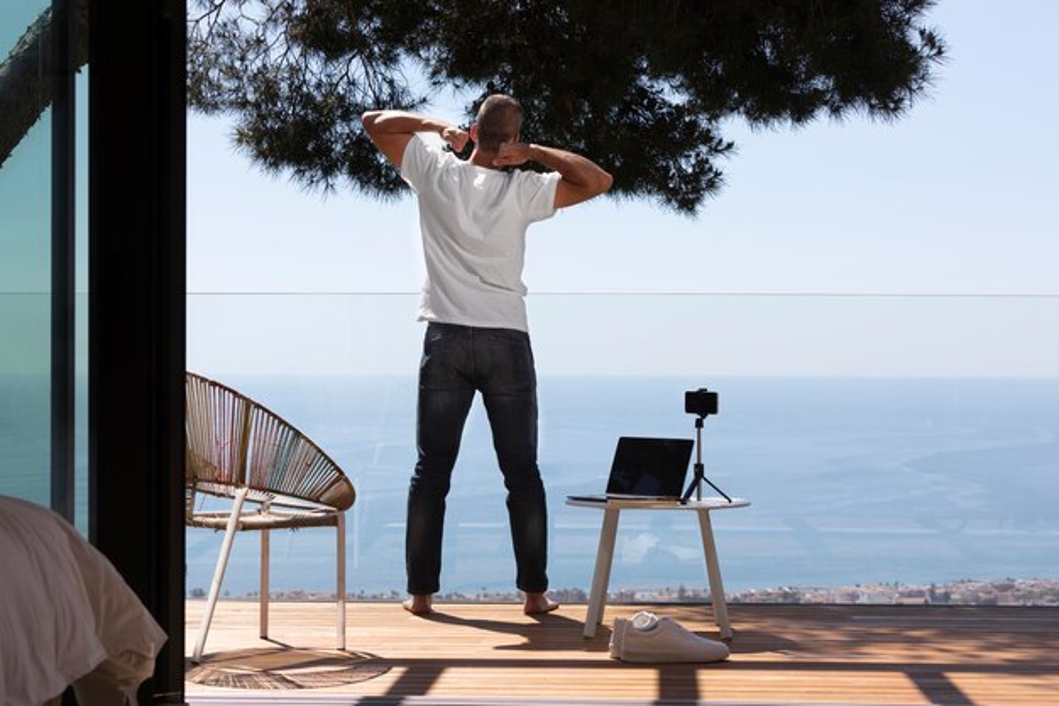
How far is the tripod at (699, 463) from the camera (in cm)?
446.9
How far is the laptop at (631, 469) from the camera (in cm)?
439.1
